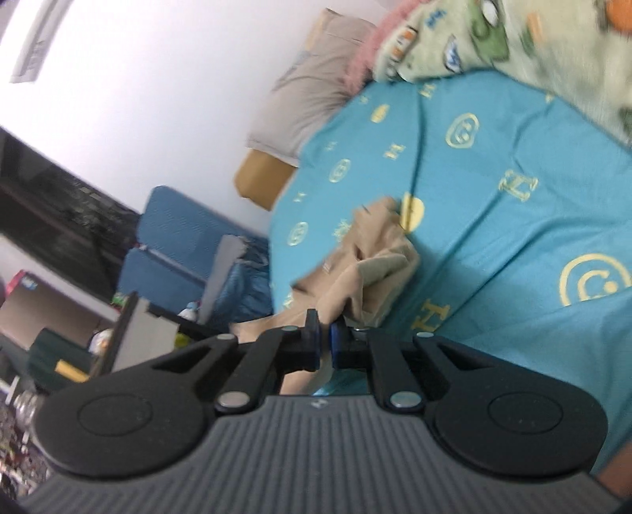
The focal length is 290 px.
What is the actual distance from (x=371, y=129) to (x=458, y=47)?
337 mm

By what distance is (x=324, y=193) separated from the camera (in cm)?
76.1

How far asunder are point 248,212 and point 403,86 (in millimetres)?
982

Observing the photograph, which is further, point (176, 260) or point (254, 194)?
point (176, 260)

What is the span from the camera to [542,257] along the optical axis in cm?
22.8

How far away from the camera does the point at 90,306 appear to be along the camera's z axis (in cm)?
159.0

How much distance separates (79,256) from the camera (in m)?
1.467

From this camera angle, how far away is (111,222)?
140.7cm

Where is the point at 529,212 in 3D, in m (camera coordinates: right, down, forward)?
(0.232, -0.038, 0.268)

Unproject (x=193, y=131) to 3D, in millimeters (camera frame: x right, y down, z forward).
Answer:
(-584, -522, 1180)

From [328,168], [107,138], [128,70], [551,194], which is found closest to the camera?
[551,194]

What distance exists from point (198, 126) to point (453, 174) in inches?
45.51

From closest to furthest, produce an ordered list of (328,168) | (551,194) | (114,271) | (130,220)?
(551,194) < (328,168) < (130,220) < (114,271)

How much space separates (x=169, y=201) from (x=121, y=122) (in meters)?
0.483

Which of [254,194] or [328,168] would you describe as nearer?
[328,168]

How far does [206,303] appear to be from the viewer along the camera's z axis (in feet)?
4.097

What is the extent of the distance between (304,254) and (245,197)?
678mm

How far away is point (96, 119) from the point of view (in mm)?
1032

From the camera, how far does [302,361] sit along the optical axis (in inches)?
3.67

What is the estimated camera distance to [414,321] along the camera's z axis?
0.323 m

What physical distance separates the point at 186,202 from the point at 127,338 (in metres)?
0.814

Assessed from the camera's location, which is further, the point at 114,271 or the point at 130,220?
the point at 114,271

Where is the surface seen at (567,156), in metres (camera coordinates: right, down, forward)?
(0.288, -0.105, 0.245)
